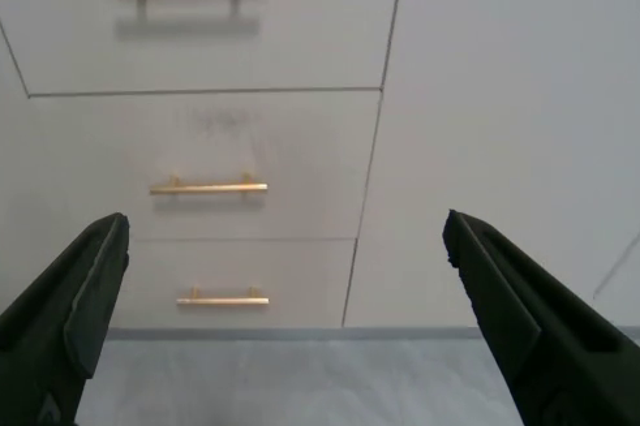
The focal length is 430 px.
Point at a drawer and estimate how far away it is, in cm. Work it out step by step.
Location: (93, 46)
Edge pixels: (12, 46), (386, 46)
Size in pixels = 386 - 12 = 374 px
Physical size ~ 36.4 cm
Depth = focal length * physical size / size in pixels = 430 * 36.4 / 374 = 41.9 cm
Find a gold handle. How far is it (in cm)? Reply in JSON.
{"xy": [252, 300], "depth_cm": 69.0}
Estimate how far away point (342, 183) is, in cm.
52.2
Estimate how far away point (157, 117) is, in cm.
46.5
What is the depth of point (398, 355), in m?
0.726
